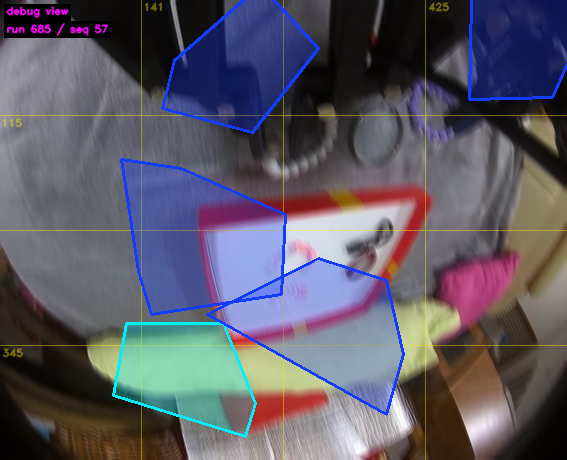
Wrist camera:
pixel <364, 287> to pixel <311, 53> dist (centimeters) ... 37.1
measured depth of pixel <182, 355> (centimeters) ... 27.1
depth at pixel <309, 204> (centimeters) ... 18.5
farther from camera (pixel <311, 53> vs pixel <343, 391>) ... pixel <343, 391>
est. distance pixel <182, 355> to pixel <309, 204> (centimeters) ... 31.5
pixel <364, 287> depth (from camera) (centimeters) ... 36.1
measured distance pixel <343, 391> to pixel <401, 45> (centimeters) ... 109.6
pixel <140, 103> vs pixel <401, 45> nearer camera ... pixel <401, 45>
